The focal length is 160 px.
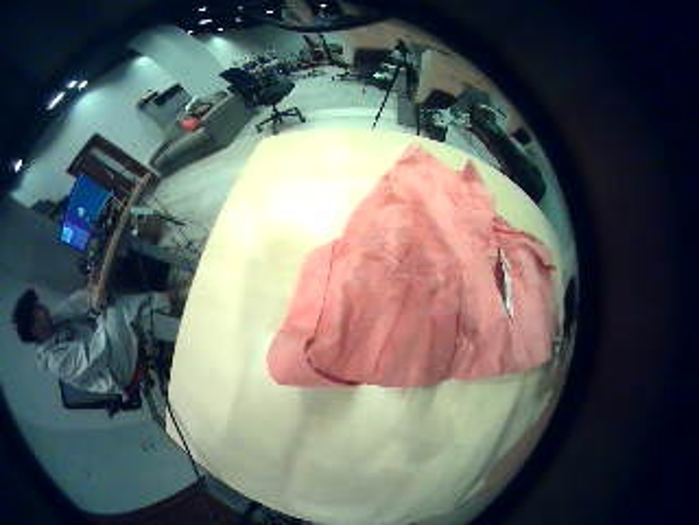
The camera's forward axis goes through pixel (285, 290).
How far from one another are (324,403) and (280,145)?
491mm

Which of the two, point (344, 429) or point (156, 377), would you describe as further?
point (156, 377)

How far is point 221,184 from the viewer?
164.5 cm

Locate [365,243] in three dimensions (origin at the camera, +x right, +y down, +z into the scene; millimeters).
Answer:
(60, -35, 112)

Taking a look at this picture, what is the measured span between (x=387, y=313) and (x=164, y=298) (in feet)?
3.88

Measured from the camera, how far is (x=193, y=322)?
26.5cm

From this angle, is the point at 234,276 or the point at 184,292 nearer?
the point at 234,276

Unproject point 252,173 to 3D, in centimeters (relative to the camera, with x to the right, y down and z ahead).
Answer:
(-7.2, -25.2, 30.1)

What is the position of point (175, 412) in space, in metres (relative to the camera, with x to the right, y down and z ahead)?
(-0.226, 0.250, 0.243)

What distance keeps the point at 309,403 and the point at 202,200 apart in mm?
2257

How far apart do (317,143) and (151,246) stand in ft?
3.25

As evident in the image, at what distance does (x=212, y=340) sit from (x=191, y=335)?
2.22 inches

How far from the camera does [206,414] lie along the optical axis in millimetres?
218

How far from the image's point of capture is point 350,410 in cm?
15.4

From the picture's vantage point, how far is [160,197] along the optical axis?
2.48 meters

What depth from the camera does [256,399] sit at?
196 mm

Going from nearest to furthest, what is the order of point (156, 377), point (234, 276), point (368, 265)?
point (368, 265) < point (234, 276) < point (156, 377)

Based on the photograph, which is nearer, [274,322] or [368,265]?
[368,265]

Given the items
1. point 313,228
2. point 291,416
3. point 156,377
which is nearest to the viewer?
point 291,416

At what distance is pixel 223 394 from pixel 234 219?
0.30m

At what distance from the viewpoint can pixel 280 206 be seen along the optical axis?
0.821 feet

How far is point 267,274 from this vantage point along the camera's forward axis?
0.755 ft

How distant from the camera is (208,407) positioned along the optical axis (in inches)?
8.60
